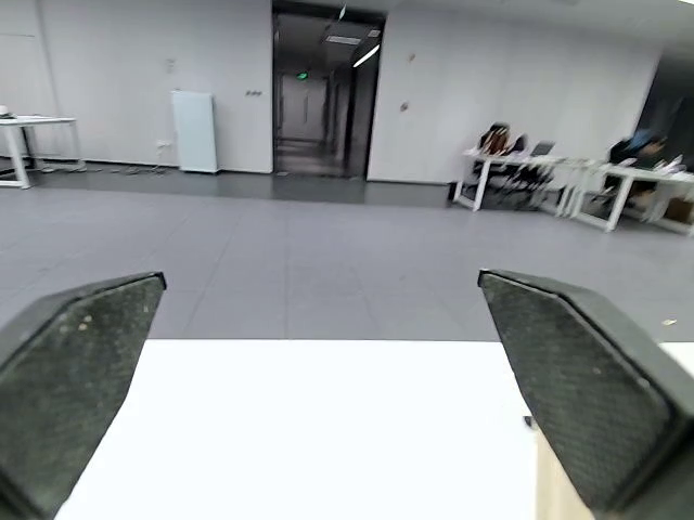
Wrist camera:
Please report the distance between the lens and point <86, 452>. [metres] 0.069m
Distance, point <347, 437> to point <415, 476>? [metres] 0.071m
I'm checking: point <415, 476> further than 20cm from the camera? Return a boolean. true
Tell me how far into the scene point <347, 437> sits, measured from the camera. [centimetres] 32.8cm
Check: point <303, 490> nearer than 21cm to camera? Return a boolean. false
